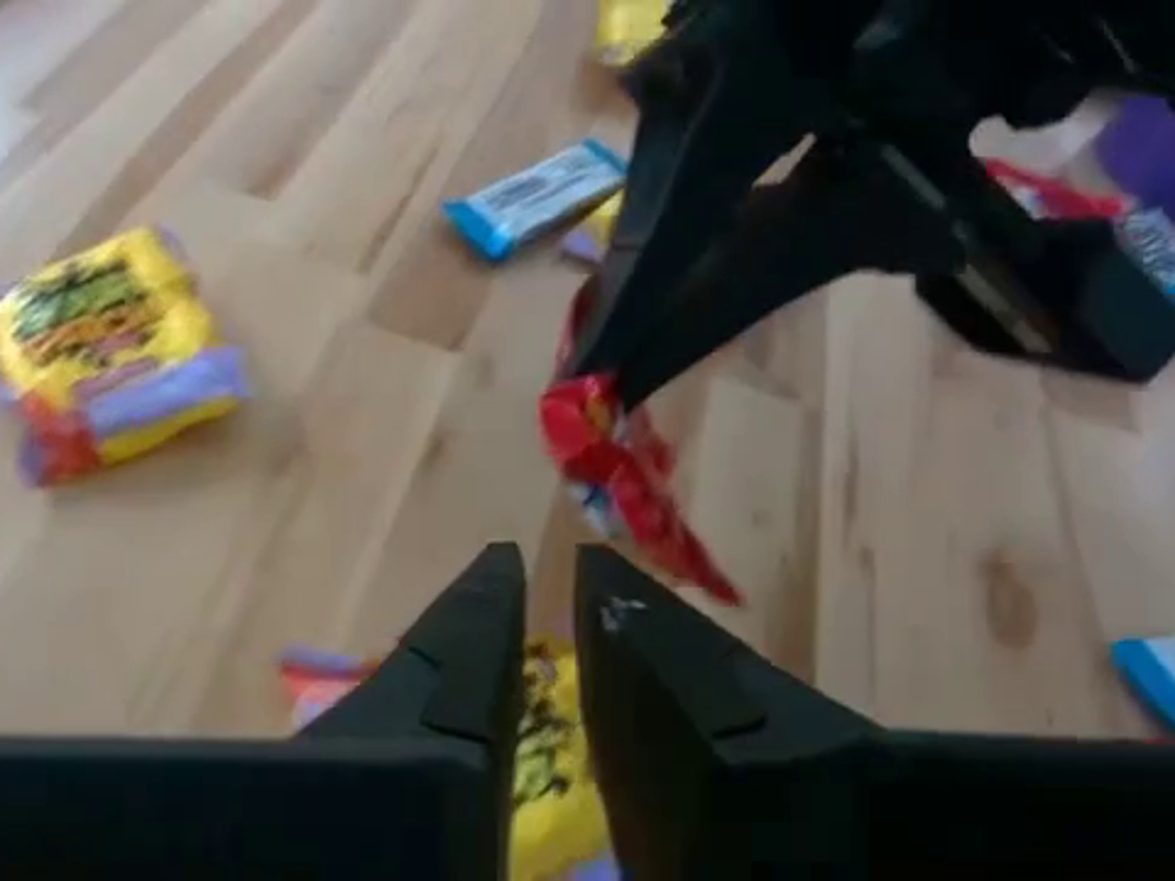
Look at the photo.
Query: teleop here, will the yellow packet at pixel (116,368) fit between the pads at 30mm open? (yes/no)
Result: No
